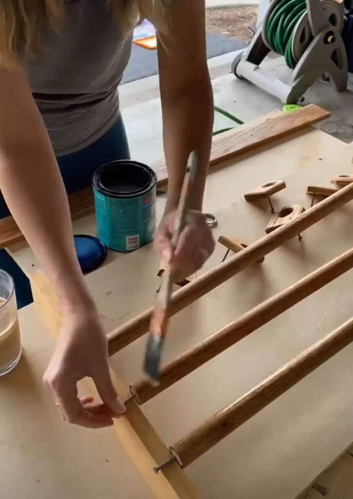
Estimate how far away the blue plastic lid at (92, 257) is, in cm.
77.2
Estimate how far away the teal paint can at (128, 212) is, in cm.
75.4
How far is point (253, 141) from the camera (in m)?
1.043
